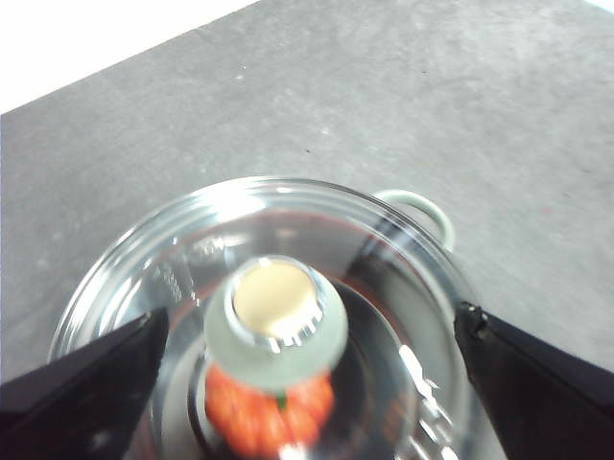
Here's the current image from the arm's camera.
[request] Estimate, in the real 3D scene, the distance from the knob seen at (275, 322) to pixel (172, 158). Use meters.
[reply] 0.360
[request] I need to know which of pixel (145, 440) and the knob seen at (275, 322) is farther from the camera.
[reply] pixel (145, 440)
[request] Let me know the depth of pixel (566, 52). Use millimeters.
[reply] 647
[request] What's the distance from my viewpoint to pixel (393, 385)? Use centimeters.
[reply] 31.9
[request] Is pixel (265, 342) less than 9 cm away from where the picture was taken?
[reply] no
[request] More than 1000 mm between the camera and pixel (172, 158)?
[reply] no
